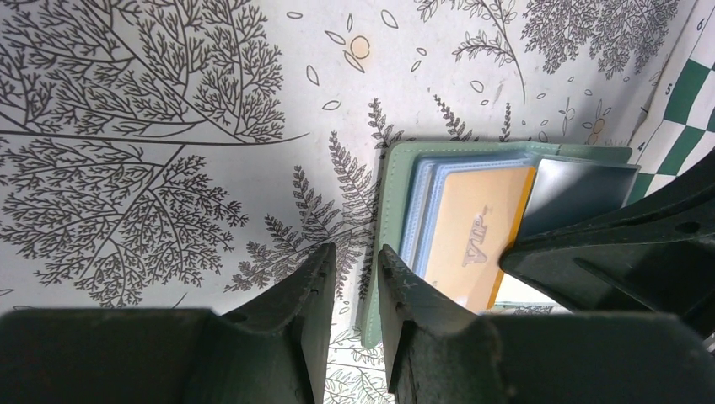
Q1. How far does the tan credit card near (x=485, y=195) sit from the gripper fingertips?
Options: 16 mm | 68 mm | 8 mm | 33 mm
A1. 68 mm

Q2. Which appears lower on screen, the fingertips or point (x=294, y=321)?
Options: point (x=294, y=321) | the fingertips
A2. point (x=294, y=321)

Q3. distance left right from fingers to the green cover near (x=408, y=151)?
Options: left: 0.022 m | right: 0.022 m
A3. right: 0.022 m

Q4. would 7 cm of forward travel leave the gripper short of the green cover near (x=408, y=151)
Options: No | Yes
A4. No

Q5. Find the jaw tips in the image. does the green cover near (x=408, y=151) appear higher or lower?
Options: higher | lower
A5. higher

